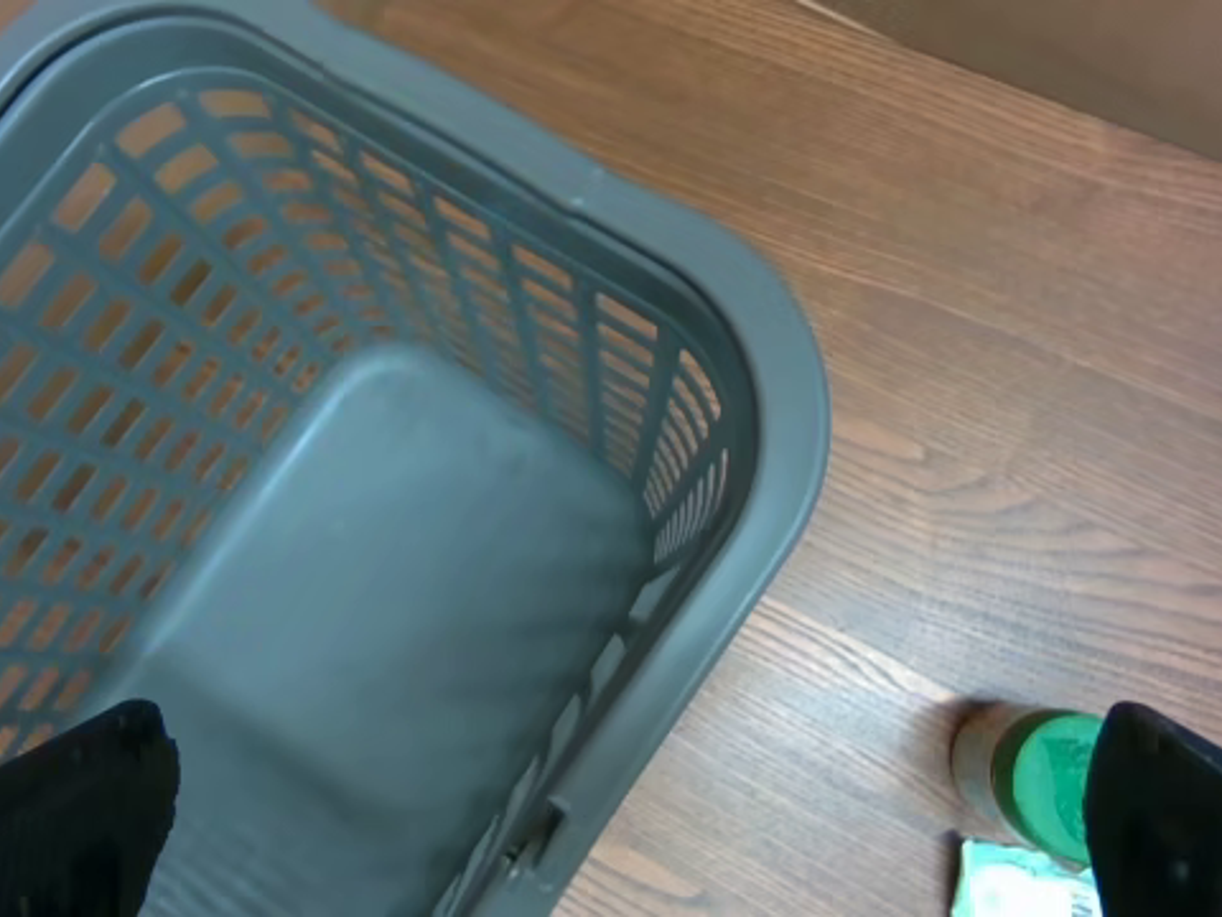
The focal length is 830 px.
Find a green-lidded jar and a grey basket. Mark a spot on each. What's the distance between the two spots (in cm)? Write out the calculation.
Green-lidded jar: pixel (1022, 752), depth ~ 37.7 cm
Grey basket: pixel (301, 419), depth ~ 50.4 cm
Difference in the image plane ~ 40.7 cm
Depth difference = 50.4 - 37.7 = 12.7 cm
Distance = sqrt(difference in the image plane**2 + depth difference**2) = sqrt(40.7**2 + 12.7**2) = 42.6 cm
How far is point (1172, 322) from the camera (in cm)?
50.2
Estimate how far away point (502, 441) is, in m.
0.498
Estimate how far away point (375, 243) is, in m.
0.382
